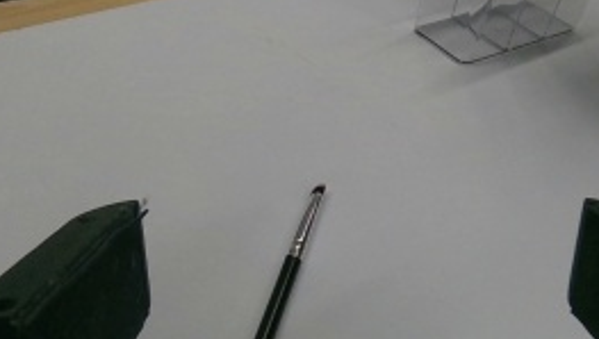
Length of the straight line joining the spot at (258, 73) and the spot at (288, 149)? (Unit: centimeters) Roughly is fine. About 8 centimeters.
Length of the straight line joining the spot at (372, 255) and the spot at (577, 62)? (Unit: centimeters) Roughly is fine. About 25 centimeters.
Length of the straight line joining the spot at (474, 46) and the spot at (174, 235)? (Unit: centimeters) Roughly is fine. About 24 centimeters.
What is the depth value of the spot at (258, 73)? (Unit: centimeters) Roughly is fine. Depth: 34 centimeters.
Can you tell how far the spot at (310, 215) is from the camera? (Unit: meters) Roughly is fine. Around 0.24 meters.
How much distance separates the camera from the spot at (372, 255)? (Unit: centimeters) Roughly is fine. Close to 23 centimeters.
